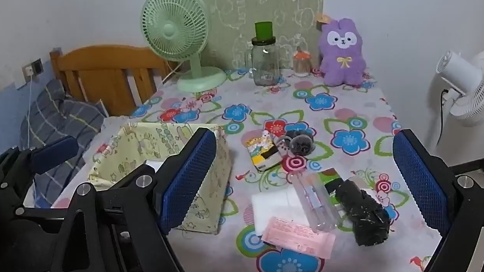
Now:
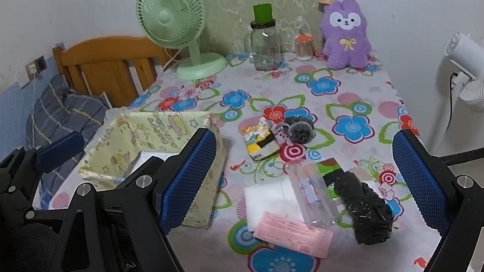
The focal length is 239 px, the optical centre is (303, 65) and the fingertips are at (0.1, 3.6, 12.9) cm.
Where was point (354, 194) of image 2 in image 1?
[354, 200]
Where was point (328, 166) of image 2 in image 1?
[329, 176]
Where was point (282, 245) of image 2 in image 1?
[288, 247]
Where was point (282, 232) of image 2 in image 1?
[289, 235]
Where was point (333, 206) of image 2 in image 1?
[335, 211]
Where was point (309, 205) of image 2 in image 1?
[314, 210]
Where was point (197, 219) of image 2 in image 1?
[208, 225]
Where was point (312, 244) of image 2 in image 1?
[316, 246]
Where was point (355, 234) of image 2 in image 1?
[355, 236]
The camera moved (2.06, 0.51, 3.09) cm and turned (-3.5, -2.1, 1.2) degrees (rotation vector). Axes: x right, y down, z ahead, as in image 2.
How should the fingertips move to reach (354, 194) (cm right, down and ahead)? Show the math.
Same point in image 1: (354, 200)
Lens distortion: too large to triangulate
Estimated depth ≈ 25.4 cm
Right of the camera ≈ 6.2 cm
Down from the camera ≈ 15.5 cm
From the fingertips = (right, down, depth) - fingertips = (6.2, 15.5, 25.4) - (0.1, 3.6, 12.9) = (6.1, 11.9, 12.5) cm
Between the fingers? no
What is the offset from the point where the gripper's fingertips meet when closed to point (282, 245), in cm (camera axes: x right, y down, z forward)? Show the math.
Same point in image 1: (288, 247)
Lens distortion: too large to triangulate
Estimated depth ≈ 22.7 cm
Right of the camera ≈ -2.6 cm
Down from the camera ≈ 21.5 cm
From the fingertips = (right, down, depth) - fingertips = (-2.6, 21.5, 22.7) - (0.1, 3.6, 12.9) = (-2.7, 17.9, 9.8) cm
Between the fingers? no
